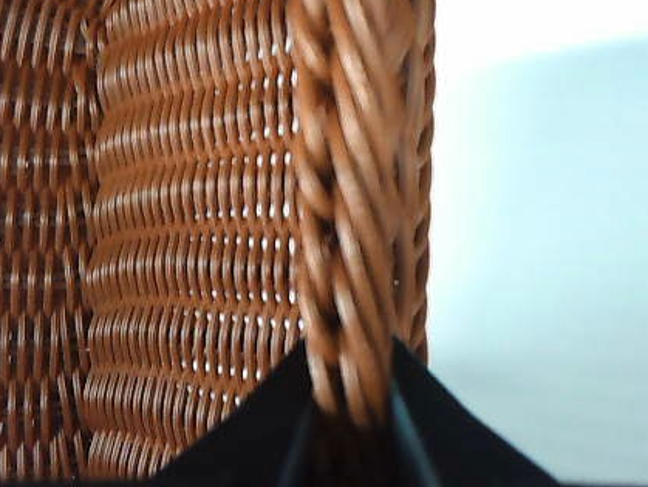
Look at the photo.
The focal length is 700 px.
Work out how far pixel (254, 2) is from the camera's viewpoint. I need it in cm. 20.6
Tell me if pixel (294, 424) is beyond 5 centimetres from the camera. Yes
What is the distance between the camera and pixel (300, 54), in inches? 4.3
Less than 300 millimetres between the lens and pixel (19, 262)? Yes
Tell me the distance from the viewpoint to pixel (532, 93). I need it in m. 0.421
